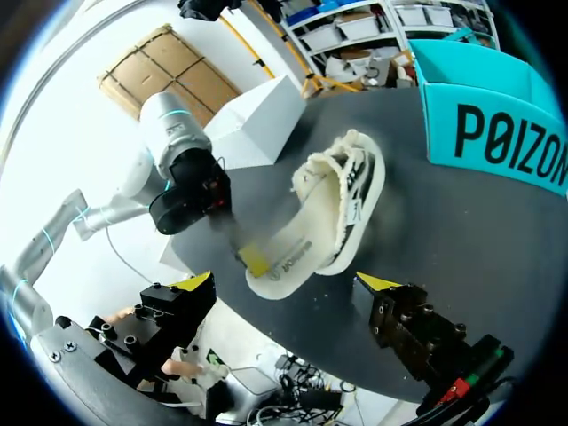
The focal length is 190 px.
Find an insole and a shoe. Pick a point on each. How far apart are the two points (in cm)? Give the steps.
Insole: pixel (300, 248), depth ≈ 22.9 cm
Shoe: pixel (356, 159), depth ≈ 25.1 cm
Offset in the image plane ≈ 14.7 cm
Depth offset = 25.1 - 22.9 = 2.2 cm
Straight-line distance = √(offset in the image plane² + depth offset²) = √(14.7² + 2.2²) = 14.9 cm
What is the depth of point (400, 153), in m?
0.30
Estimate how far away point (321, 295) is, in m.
0.26
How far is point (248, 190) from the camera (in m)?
0.51
